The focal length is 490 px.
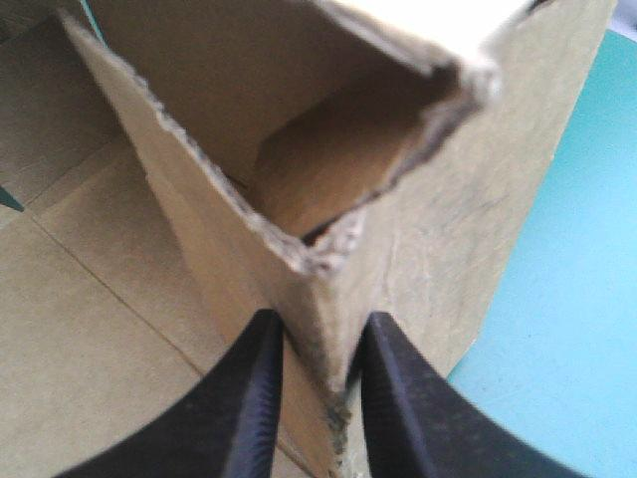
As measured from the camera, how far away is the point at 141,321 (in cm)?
28.6

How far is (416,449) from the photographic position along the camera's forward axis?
66 millimetres

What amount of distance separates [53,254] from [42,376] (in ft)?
0.260

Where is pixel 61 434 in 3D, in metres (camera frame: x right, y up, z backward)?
(-0.131, -0.112, -0.253)

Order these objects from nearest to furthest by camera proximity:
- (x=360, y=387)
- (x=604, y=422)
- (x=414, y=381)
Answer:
(x=414, y=381) < (x=360, y=387) < (x=604, y=422)

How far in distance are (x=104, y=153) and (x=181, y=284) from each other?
0.123 metres

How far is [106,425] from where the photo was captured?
25.5 centimetres

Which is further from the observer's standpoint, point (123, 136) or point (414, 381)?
point (123, 136)

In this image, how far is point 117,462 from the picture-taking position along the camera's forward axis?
6.1 centimetres

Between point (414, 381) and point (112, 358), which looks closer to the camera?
point (414, 381)

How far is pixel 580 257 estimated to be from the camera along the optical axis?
0.301 metres

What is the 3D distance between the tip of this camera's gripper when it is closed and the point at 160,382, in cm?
17.7

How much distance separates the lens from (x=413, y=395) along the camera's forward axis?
8.2 cm

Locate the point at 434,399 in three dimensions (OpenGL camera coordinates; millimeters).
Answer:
(19, -30, -81)

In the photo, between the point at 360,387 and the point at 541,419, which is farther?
the point at 541,419

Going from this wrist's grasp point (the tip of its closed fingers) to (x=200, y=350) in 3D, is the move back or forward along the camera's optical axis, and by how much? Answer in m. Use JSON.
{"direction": "forward", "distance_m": 0.153}

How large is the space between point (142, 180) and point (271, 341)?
274mm

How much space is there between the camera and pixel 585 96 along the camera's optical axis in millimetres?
380

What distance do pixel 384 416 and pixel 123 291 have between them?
0.804ft

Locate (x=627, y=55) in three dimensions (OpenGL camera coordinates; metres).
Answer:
(0.254, 0.132, -0.406)

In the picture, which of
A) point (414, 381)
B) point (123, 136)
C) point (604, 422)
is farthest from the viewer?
point (123, 136)

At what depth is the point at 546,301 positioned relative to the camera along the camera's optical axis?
28.5cm

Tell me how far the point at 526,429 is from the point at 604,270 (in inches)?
4.39

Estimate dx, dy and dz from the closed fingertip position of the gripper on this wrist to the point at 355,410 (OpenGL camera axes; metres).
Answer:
(0.008, -0.018, -0.004)

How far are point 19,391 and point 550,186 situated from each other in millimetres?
343

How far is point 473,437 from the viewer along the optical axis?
7.0 centimetres

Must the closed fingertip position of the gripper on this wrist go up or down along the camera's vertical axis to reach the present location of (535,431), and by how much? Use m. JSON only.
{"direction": "down", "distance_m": 0.074}
